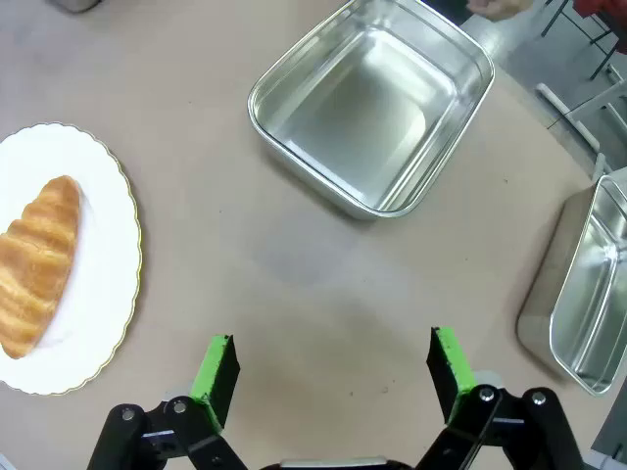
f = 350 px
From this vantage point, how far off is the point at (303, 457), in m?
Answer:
0.237m.
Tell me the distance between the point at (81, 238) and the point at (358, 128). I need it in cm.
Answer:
23.3cm.
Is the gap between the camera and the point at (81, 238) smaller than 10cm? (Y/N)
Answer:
N.
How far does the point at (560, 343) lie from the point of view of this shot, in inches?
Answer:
10.9in.
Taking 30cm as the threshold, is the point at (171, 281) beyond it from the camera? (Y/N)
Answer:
N.
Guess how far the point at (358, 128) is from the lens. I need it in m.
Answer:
0.273m.
